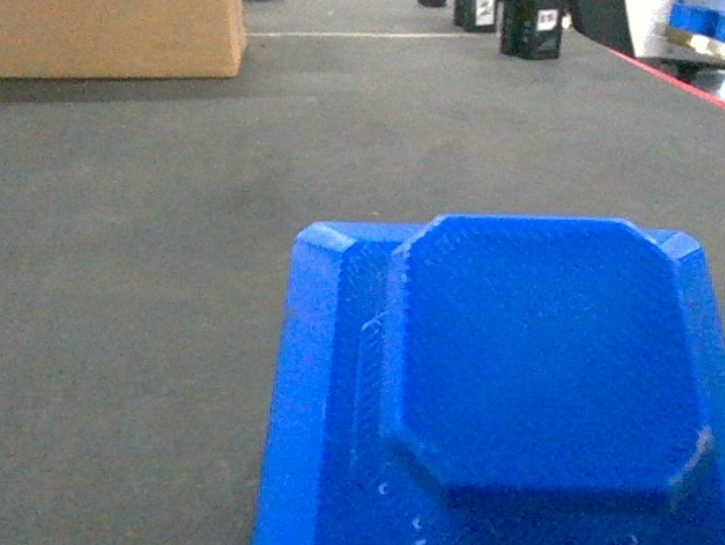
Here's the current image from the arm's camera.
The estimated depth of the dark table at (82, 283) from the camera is 56 cm.
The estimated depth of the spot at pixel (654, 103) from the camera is 102 cm.
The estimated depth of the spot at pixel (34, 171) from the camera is 77 cm.
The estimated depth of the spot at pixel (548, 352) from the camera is 6 cm.
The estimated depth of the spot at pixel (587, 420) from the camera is 6 cm.
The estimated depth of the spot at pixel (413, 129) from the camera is 90 cm.
